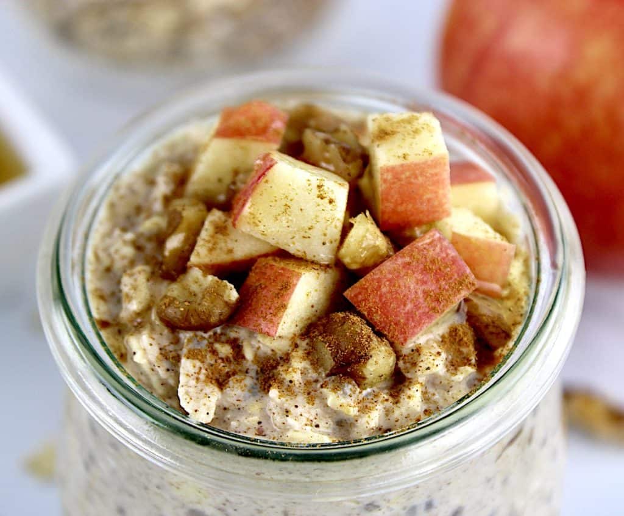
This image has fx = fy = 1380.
How far does the camera sit from the apple cube with pink skin at (413, 288)?
1) 448 millimeters
2) 1756 millimeters
3) 887 millimeters
4) 226 millimeters
=> 4)
how far away is the chopped walnut piece at (352, 349) from the camera in this shot
1) 128 millimeters
2) 43 millimeters
3) 220 millimeters
4) 74 millimeters
=> 3)
